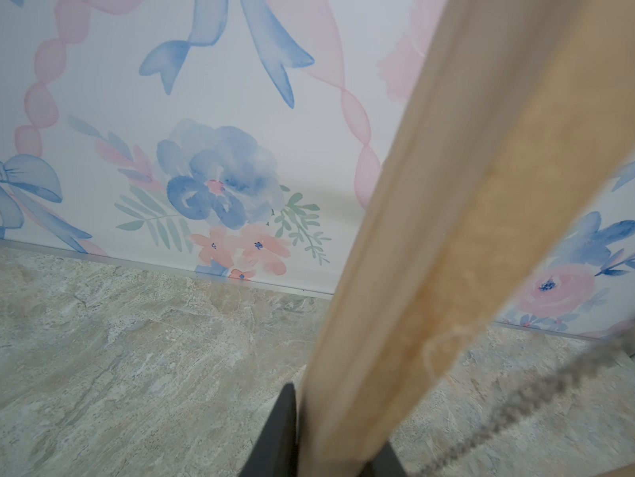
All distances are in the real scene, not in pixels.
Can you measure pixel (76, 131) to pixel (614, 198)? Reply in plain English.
The distance of pixel (76, 131) from pixel (614, 198) is about 675 mm.
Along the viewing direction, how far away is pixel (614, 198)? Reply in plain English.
From where the picture was taken, pixel (614, 198) is about 346 mm away.
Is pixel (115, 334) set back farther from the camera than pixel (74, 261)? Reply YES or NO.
NO
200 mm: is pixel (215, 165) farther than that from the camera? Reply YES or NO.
YES
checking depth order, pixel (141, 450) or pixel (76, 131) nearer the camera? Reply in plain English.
Out of pixel (141, 450) and pixel (76, 131), closest to the camera is pixel (141, 450).
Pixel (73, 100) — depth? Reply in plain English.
The z-distance from the camera to pixel (73, 100) is 292 mm.
